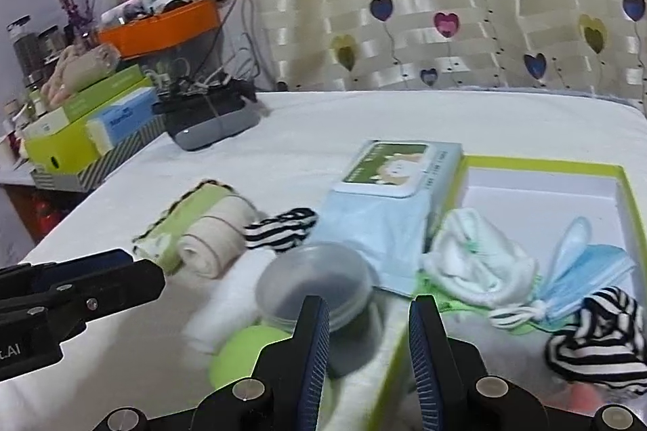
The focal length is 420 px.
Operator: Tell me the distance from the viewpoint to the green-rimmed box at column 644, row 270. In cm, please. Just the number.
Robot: 23.3
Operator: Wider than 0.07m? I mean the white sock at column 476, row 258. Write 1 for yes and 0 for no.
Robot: 0
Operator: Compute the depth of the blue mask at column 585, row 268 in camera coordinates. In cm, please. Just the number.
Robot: 23.6
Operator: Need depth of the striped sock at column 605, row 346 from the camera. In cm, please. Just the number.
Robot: 18.4
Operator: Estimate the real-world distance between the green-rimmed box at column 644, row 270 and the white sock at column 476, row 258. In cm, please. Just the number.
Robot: 12.6
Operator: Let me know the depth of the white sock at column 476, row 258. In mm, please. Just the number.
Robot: 231
